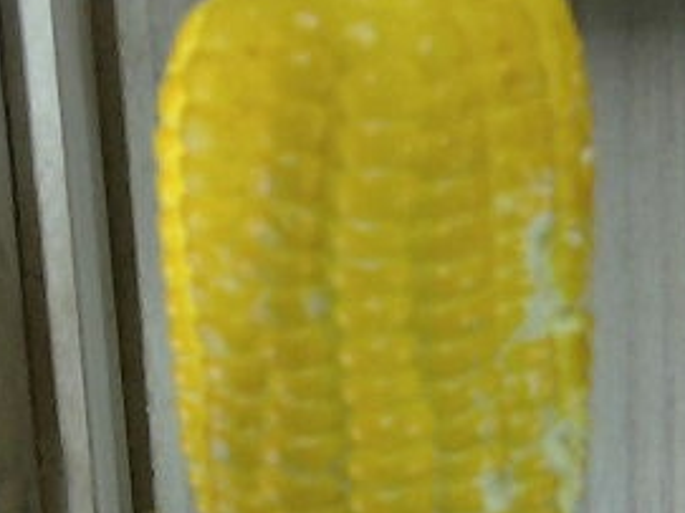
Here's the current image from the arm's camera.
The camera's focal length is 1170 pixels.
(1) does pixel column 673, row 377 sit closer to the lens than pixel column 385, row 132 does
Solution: nope
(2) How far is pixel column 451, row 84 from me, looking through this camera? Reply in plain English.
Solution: I'd say 11.2 centimetres.
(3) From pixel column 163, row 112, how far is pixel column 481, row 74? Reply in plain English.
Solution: Somewhere around 3.4 centimetres.
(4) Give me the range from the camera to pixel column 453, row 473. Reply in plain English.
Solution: Depth: 11.8 centimetres.
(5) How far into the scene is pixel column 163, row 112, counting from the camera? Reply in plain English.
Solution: It's about 12.2 centimetres away.
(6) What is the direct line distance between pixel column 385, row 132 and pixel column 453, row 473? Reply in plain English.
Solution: ~3.5 centimetres
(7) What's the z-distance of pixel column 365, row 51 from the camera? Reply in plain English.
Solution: Pixel column 365, row 51 sits about 11.1 centimetres away.
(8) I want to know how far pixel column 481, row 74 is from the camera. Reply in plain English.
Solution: That's 11.3 centimetres.
